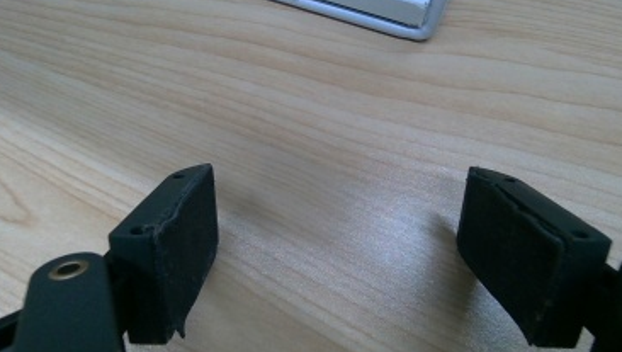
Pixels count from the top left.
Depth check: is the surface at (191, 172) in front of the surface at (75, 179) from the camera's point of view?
yep
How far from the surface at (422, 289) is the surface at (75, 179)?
4.2 inches
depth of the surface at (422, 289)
3.9 inches
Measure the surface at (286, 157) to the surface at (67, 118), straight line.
3.0 inches
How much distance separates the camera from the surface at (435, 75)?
5.3 inches
